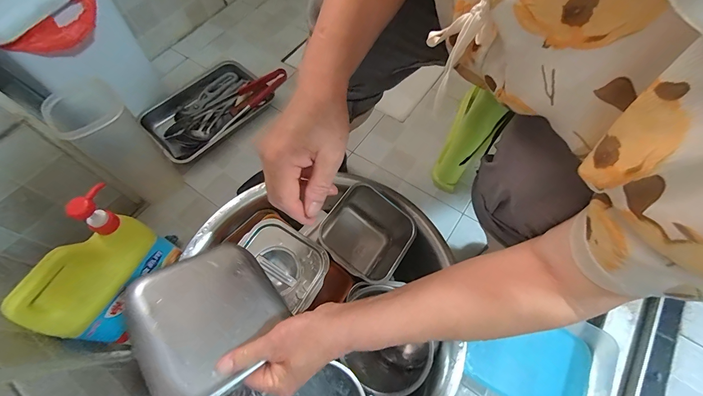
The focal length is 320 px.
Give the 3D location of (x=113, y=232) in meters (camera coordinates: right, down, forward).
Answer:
(-0.341, 0.050, 0.464)

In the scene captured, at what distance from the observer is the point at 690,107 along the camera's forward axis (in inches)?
5.78

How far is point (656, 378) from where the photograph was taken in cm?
54.4

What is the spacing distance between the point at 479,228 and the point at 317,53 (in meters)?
0.552

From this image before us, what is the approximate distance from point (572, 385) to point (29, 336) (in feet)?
2.603

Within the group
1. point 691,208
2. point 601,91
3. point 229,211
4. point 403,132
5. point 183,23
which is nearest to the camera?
point 691,208

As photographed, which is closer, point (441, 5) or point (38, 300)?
point (441, 5)

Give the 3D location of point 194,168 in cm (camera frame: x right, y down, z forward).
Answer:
(-38.6, -7.2, 79.7)

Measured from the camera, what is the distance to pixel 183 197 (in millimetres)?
757

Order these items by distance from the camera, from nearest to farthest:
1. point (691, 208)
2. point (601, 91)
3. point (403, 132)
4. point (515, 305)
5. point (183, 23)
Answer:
1. point (691, 208)
2. point (601, 91)
3. point (515, 305)
4. point (403, 132)
5. point (183, 23)

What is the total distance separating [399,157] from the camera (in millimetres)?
820

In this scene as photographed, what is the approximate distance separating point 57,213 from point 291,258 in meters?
0.456

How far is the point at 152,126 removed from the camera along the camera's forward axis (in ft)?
2.717

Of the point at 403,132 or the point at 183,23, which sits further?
the point at 183,23

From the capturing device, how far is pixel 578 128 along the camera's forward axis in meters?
0.206

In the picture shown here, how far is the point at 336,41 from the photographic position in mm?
281

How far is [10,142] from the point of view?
0.491 meters

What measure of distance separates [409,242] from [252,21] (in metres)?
0.954

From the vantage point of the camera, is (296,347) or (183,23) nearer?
(296,347)

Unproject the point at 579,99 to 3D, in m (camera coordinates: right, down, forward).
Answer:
(0.135, -0.059, 0.193)

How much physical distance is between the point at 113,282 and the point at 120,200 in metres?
0.296

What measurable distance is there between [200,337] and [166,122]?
0.718 meters

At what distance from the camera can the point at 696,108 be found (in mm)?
145
